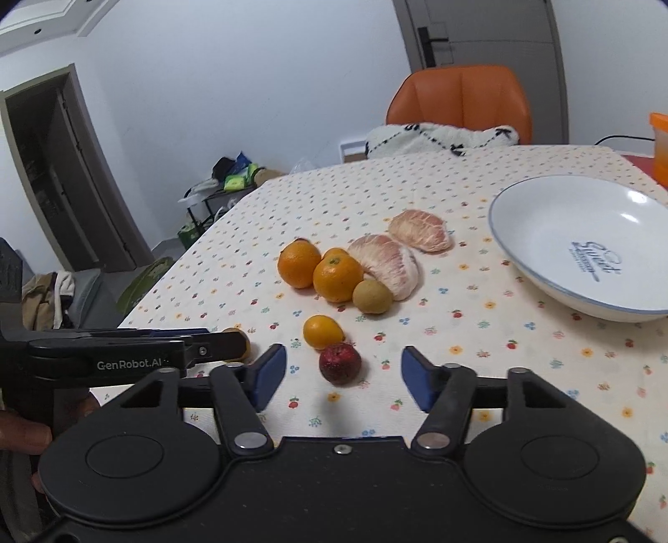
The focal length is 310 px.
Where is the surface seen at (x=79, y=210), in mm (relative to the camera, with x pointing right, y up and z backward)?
(-2585, 636, -2188)

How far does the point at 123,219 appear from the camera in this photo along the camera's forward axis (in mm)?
2219

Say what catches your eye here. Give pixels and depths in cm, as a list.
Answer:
- white bowl [564,217]: 24.5 cm
- dark red strawberry [339,364]: 18.0 cm

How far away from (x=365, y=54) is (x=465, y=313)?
66.98 inches

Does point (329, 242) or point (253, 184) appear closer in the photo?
point (329, 242)

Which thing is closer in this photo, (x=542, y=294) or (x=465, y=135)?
(x=542, y=294)

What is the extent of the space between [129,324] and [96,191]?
2.73 meters

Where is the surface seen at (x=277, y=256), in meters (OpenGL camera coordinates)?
(-0.073, 0.021, -0.343)

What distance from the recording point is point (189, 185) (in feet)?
7.02

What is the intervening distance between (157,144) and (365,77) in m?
1.64

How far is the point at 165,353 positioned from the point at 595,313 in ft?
0.77

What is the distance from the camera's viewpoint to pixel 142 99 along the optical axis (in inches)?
68.05

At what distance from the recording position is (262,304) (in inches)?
10.84

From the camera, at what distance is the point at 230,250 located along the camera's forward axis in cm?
38.8

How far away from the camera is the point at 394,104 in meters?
0.91

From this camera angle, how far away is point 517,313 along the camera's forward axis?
191mm

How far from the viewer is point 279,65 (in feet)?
4.92

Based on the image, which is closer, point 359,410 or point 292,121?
point 359,410
